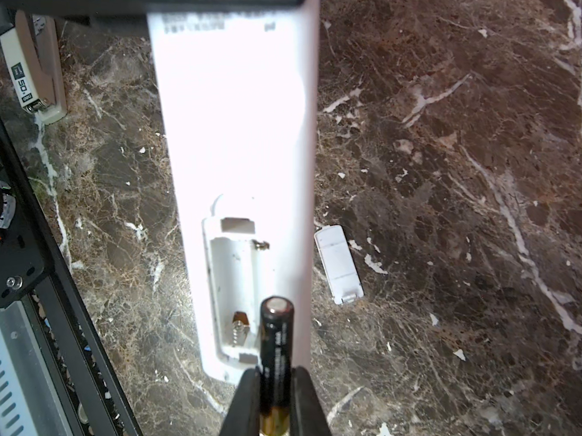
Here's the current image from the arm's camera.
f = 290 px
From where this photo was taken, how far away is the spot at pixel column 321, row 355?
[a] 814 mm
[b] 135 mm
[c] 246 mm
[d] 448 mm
c
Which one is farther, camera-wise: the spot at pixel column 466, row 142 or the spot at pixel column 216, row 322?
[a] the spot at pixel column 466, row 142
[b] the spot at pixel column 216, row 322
a
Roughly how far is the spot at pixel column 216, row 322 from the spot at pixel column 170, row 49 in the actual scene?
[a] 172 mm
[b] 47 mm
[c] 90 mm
c
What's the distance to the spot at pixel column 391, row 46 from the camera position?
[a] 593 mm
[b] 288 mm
b
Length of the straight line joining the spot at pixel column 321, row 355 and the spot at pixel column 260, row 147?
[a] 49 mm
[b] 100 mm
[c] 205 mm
c
